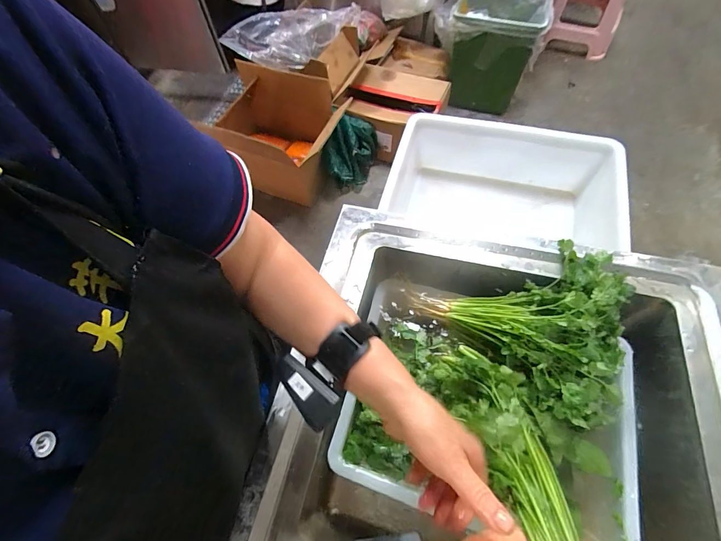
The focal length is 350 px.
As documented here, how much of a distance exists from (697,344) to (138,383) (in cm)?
65.1

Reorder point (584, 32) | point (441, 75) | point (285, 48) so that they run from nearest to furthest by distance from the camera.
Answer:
point (285, 48), point (441, 75), point (584, 32)

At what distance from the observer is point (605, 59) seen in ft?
6.128

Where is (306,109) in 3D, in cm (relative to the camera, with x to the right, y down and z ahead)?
(-25.2, -75.1, 161.2)

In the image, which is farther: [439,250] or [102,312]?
[439,250]

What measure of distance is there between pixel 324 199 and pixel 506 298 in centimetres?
119.9

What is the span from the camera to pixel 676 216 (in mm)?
1467

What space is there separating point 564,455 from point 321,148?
1.318m

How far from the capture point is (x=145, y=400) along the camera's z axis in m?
0.199

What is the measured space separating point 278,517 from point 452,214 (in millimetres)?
821

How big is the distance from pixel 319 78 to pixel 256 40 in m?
0.312

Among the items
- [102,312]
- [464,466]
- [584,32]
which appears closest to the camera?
[102,312]

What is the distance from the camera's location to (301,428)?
445mm

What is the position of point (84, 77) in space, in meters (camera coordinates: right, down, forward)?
(-0.132, -0.092, 0.165)

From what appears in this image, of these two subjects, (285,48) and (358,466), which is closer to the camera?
(358,466)

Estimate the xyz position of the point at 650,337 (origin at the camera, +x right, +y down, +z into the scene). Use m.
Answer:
(0.451, 0.104, 0.537)

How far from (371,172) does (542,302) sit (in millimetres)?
1324

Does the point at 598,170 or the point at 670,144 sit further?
the point at 670,144

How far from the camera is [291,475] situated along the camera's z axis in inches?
16.60

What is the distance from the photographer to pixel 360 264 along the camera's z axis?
571mm

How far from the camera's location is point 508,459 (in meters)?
0.335

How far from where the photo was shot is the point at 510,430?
1.118 ft

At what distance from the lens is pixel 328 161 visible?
1517 mm
